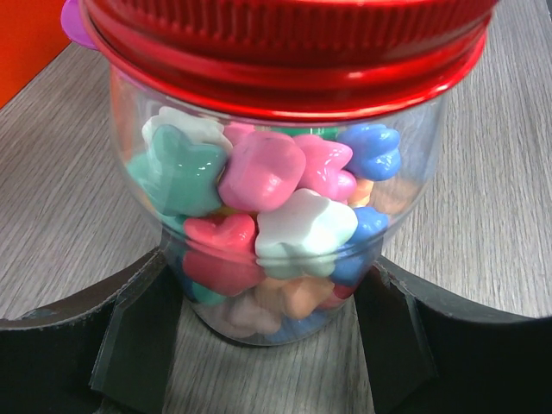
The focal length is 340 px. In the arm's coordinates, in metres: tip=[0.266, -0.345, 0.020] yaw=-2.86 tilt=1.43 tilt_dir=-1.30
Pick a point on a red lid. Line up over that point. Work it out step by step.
Red lid: pixel (316, 60)
Where the gripper would land: (268, 258)
Offset right in the picture ≈ 0.004 m
Offset up in the picture ≈ -0.021 m, ignoring height (the point only appears above the landing spot because of the viewpoint)
Picture right, in the arm's axes = (cos(yaw), sin(yaw)) = (cos(-2.86), sin(-2.86)) = (-0.961, -0.278)
Picture up, in the arm's axes = (-sin(yaw), cos(yaw)) = (0.278, -0.961)
Move = offset right * picture right + offset up * picture up = 0.004 * (-0.961, -0.278) + (-0.021) * (0.278, -0.961) = (-0.010, 0.019) m
New position = tip + move = (0.266, -0.345) + (-0.010, 0.019) = (0.256, -0.326) m
Length of the move = sqrt((-0.010)^2 + 0.019^2) = 0.021 m
Lined up already (within 0.02 m)? 0.021 >= 0.02, so no
